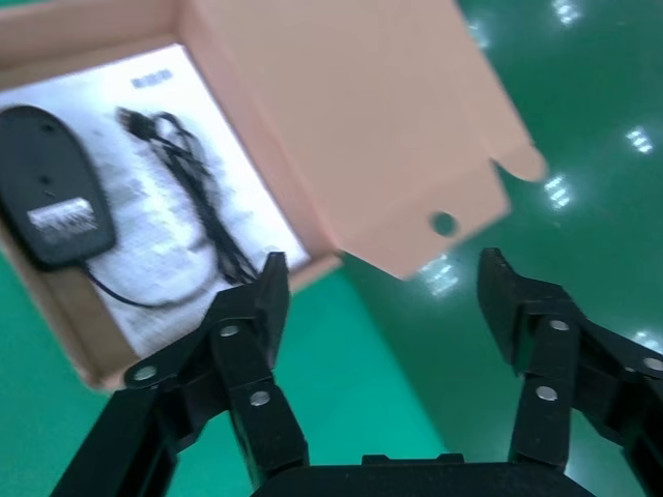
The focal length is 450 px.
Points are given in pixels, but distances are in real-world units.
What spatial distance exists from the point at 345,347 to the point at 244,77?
22.6 centimetres

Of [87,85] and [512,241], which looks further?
[512,241]

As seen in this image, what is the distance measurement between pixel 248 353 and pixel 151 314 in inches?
9.56

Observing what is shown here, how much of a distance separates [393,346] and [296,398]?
9.8cm

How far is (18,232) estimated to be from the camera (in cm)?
28.8

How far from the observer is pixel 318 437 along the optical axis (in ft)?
1.151

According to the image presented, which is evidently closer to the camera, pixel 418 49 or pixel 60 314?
pixel 60 314

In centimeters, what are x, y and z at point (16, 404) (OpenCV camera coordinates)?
(-19.3, 9.6, 28.5)

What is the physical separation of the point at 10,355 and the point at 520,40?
584mm

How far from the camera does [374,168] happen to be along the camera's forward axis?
1.179 feet

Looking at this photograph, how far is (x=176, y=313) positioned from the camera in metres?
0.326

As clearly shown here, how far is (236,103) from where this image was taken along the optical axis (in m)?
0.360

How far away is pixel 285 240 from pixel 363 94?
5.30 inches

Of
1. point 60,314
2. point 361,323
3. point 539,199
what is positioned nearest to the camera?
point 60,314

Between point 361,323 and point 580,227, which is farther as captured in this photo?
point 580,227

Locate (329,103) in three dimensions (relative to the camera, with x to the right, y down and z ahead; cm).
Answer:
(-0.1, -11.4, 35.5)

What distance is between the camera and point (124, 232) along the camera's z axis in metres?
0.326

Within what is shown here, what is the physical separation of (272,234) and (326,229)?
0.053 m

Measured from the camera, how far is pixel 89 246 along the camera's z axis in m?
0.305

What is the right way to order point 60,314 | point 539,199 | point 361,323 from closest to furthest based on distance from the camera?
point 60,314, point 361,323, point 539,199

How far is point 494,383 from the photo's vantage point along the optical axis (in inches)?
16.94

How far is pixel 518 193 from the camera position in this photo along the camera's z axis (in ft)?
1.608

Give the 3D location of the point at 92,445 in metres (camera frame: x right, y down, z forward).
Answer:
(-0.043, 0.035, 0.082)
